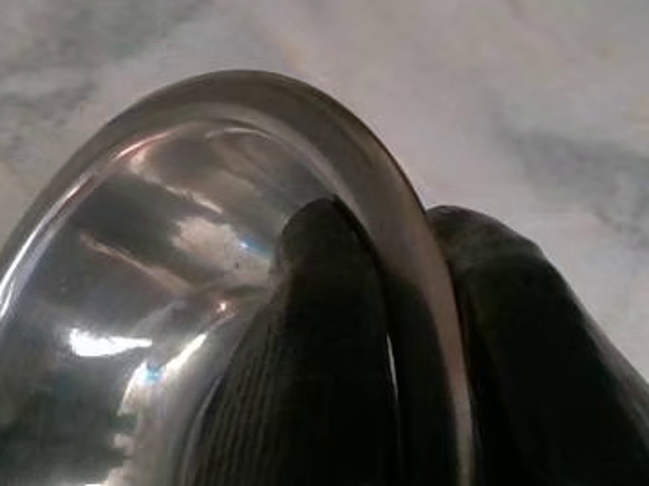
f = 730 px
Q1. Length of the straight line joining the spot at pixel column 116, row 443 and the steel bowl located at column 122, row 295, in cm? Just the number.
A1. 3.3

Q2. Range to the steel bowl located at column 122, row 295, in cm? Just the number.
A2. 16.4

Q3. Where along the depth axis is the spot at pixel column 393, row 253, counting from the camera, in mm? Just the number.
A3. 80

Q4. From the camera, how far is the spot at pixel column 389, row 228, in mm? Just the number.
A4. 82

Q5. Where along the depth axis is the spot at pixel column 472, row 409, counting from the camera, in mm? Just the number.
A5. 68

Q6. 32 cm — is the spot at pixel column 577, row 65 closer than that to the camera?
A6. nope

